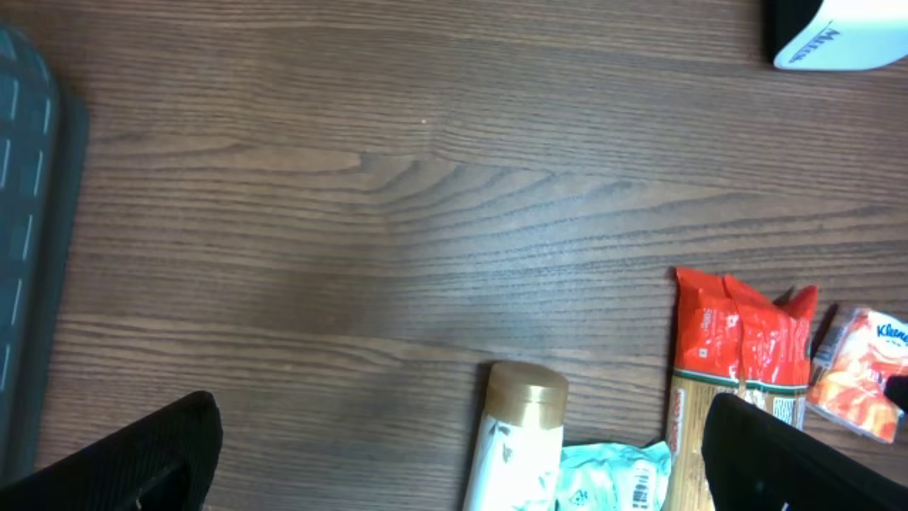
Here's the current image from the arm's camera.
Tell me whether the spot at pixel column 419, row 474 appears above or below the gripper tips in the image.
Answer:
In the image, the spot at pixel column 419, row 474 is below the gripper tips.
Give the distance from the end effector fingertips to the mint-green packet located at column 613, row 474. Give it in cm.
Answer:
Looks like 23.3 cm.
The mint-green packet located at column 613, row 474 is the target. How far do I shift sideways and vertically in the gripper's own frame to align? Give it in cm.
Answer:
It's 9.8 cm right and 17.2 cm down.
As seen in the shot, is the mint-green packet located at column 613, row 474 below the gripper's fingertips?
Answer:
Yes.
